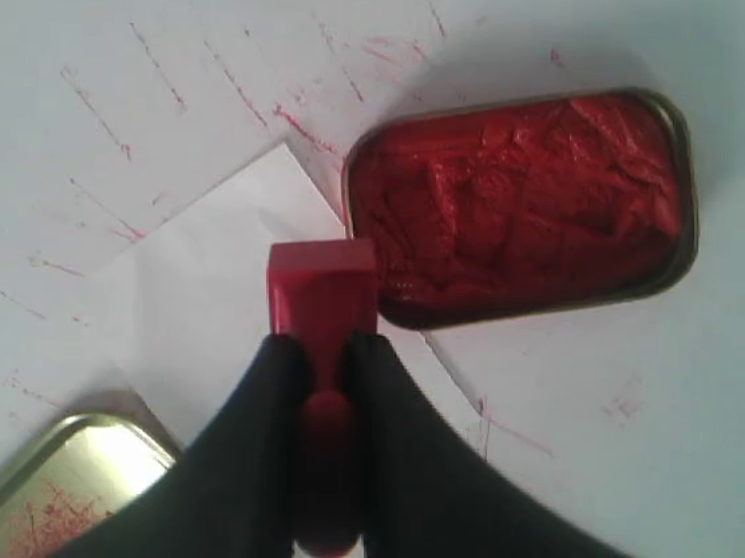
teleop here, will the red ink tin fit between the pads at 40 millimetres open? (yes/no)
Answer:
No
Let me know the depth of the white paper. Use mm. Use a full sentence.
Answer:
The scene depth at the white paper is 266 millimetres.
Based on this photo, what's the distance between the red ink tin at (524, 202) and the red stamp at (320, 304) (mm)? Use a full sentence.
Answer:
The distance of the red ink tin from the red stamp is about 173 millimetres.
